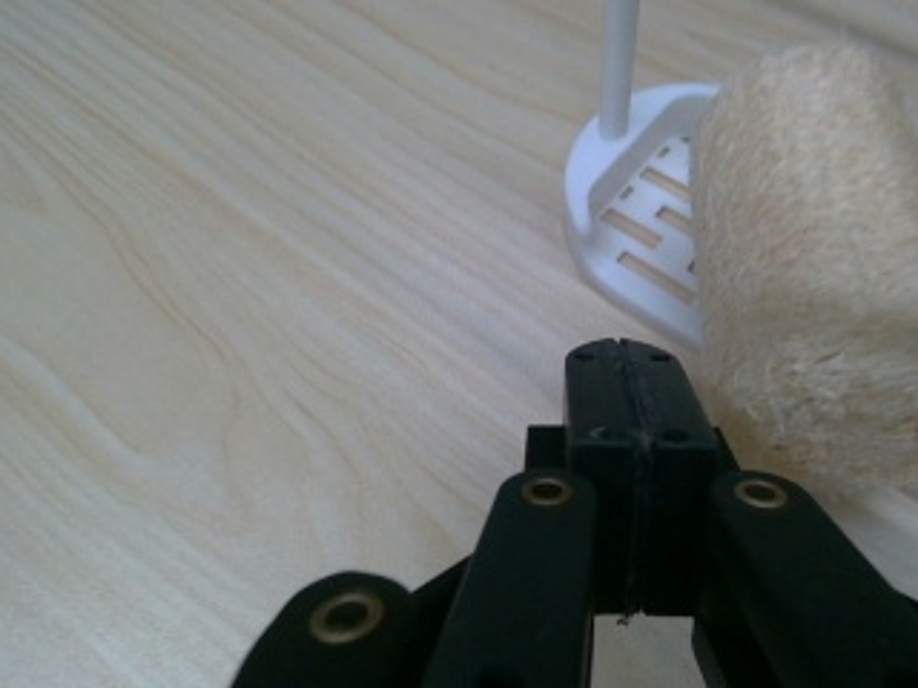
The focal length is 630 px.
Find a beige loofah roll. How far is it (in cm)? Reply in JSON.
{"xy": [859, 374], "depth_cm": 9.7}
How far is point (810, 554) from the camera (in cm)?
6.0
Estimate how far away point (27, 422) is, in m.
0.147
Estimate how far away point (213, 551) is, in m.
0.133
